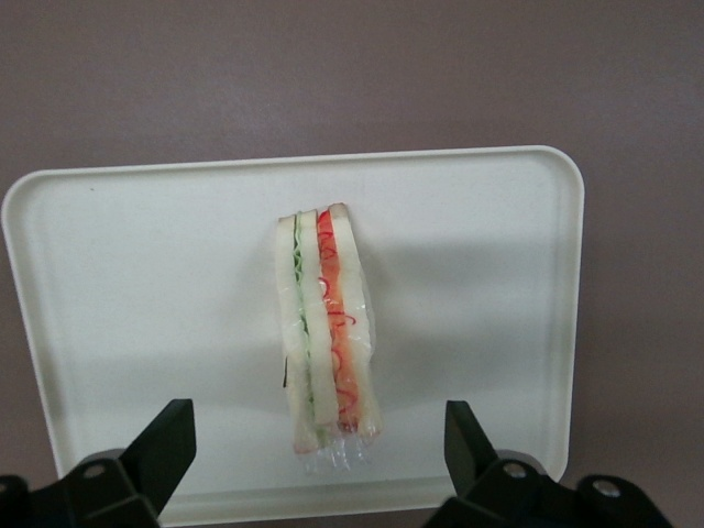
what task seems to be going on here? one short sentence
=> The gripper seems to be lined up to pick up or has just put down the item in the middle.
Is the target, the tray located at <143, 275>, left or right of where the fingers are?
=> left
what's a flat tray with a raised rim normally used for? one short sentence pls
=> It's used for carrying or holding food and other small items.
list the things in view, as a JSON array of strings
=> ["wrapped sandwich", "white tray", "black gripper fingers", "brown surface"]
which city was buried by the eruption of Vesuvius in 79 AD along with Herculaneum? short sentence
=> Pompeii was buried along with Herculaneum.
